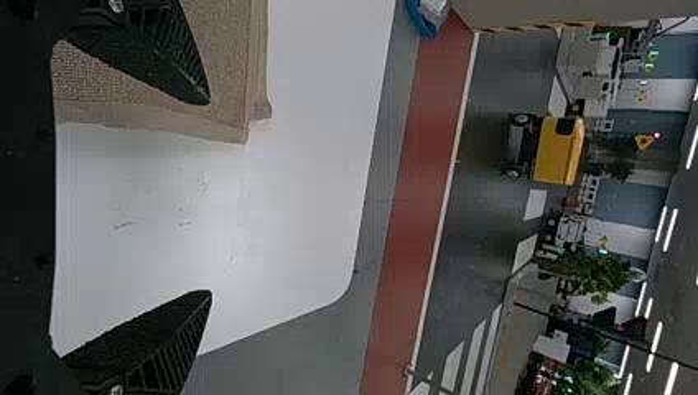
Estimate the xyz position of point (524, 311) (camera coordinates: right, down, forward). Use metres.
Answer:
(3.467, 2.366, 7.247)

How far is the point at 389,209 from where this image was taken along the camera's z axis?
7.361ft

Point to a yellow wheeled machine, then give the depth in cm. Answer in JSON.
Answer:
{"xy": [558, 150], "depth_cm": 381.1}

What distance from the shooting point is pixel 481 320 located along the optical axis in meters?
4.803

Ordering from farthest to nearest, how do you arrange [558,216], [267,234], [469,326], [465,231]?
[558,216]
[469,326]
[465,231]
[267,234]

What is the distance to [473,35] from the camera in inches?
109.49

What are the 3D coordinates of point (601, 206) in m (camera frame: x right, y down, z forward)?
(8.269, 0.354, 11.848)

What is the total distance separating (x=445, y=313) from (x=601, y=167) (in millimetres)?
11139

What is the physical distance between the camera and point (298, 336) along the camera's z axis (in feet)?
5.852

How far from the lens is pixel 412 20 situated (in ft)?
6.609

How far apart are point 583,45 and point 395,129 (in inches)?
199.19

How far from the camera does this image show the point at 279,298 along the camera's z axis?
0.420 meters

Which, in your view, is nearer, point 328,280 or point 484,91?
point 328,280

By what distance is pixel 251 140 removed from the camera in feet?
1.132

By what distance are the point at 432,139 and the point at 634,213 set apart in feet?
39.948

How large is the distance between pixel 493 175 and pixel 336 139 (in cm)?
382.5

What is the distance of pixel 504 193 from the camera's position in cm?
448.7

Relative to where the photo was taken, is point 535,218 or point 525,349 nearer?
point 535,218
